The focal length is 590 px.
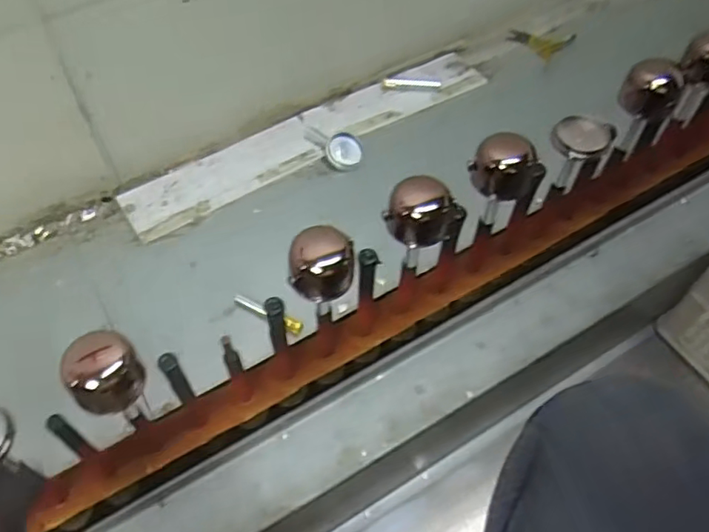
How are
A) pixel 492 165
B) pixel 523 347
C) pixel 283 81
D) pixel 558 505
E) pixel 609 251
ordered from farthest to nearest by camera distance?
pixel 283 81, pixel 609 251, pixel 523 347, pixel 492 165, pixel 558 505

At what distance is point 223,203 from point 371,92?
0.969 ft

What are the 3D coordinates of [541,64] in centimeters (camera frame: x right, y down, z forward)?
(29.9, -32.3, 96.3)

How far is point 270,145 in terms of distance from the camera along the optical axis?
0.851 metres

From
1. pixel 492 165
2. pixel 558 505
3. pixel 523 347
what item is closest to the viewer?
pixel 558 505

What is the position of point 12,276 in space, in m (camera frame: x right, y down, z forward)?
(-0.431, 0.013, 0.718)

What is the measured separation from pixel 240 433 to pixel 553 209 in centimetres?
43.8

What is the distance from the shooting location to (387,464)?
745 millimetres

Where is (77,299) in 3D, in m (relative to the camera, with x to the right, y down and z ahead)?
(-0.335, 0.041, 0.694)

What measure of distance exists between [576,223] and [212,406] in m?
0.484

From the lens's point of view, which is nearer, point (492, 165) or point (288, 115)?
point (492, 165)

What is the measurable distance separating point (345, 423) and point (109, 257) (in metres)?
0.369

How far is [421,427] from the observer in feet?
2.037

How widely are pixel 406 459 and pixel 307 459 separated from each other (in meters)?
0.202

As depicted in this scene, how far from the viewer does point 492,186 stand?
570mm

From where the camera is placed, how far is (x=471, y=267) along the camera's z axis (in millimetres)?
692

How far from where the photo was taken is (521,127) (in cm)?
85.7

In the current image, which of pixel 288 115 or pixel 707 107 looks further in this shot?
pixel 288 115

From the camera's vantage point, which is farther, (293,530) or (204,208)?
(204,208)

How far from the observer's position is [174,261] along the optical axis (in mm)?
731

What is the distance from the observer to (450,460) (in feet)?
2.464

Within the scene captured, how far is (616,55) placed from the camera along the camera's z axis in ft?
3.159

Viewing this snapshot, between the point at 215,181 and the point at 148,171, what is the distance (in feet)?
0.319
